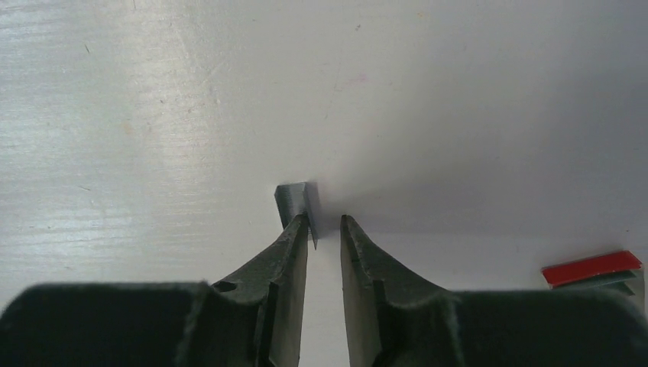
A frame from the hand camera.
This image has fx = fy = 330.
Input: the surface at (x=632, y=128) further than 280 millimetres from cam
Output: no
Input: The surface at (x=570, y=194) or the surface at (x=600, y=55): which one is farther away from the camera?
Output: the surface at (x=570, y=194)
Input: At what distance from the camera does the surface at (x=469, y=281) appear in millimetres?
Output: 164 millimetres
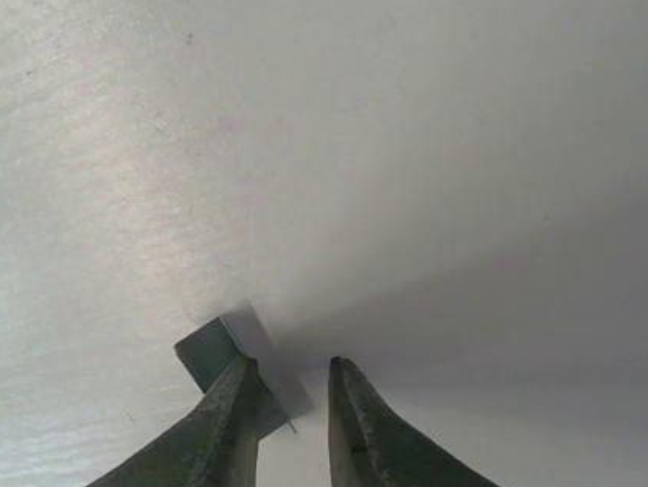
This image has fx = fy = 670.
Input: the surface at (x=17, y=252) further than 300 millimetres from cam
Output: no
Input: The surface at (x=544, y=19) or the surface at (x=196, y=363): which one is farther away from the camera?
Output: the surface at (x=196, y=363)
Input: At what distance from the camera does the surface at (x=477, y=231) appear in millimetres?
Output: 130 millimetres
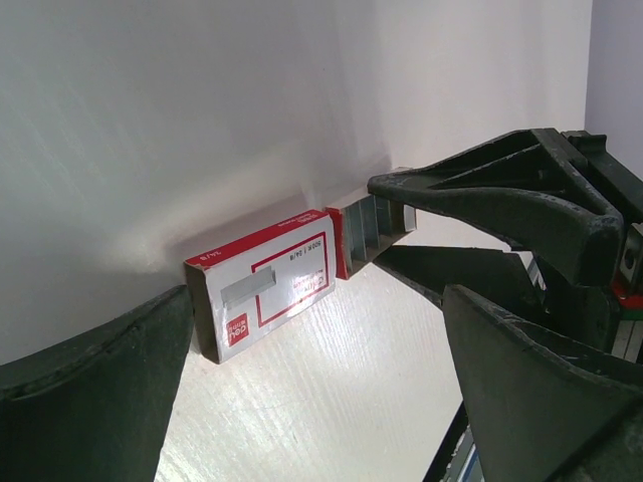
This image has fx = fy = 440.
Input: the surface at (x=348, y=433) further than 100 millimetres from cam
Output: yes
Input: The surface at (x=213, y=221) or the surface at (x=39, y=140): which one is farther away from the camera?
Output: the surface at (x=213, y=221)
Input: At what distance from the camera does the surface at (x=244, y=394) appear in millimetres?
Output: 183 millimetres
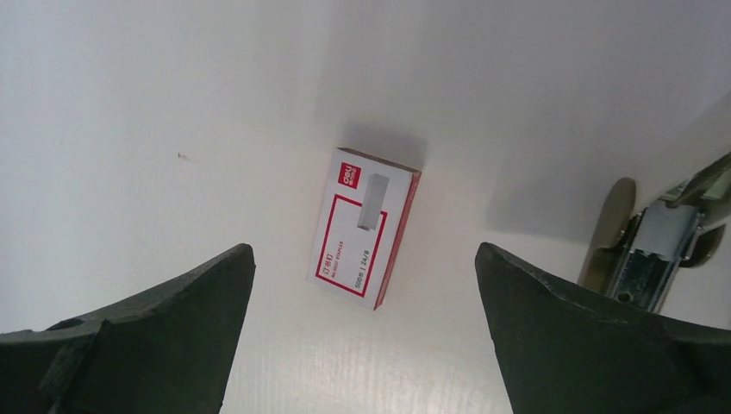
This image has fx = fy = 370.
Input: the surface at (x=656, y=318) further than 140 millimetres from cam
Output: no
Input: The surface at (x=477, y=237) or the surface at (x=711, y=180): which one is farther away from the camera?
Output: the surface at (x=477, y=237)
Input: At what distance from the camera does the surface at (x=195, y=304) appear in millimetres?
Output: 97 millimetres
